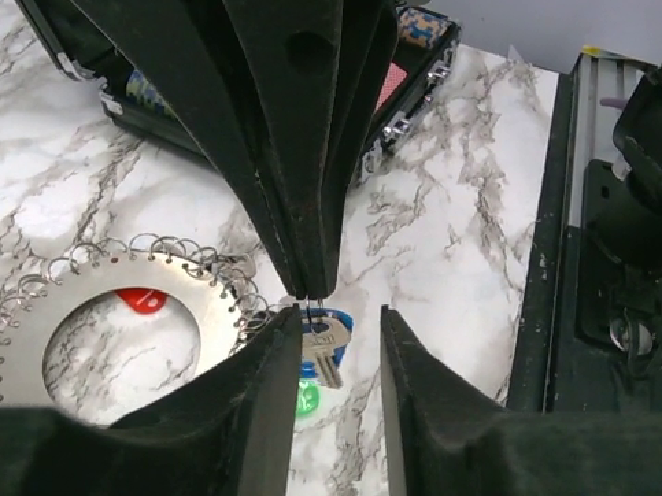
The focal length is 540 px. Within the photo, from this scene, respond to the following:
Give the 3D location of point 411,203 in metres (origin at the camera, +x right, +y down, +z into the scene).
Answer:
(0.065, -0.035, 0.426)

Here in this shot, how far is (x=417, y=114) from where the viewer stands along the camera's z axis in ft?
1.582

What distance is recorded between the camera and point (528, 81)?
1.840 feet

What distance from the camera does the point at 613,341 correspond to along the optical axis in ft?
1.156

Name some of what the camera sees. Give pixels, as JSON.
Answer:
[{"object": "keyring", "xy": [195, 311]}]

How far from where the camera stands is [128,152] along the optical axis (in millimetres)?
430

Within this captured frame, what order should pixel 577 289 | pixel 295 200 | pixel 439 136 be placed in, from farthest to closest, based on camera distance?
1. pixel 439 136
2. pixel 577 289
3. pixel 295 200

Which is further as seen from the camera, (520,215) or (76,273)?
(520,215)

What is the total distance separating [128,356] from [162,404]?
25.7cm

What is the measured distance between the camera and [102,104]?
1.391ft

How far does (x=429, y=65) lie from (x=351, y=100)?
388 mm

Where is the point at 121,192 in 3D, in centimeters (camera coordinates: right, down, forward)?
(-15.3, -4.1, 40.3)

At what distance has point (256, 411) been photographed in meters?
0.087

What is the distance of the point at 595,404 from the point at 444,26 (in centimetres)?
38.1

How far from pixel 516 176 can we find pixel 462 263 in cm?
12.1

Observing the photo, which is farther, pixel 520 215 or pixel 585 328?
pixel 520 215

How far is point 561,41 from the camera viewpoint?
61.3 cm

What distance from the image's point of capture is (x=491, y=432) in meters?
0.036
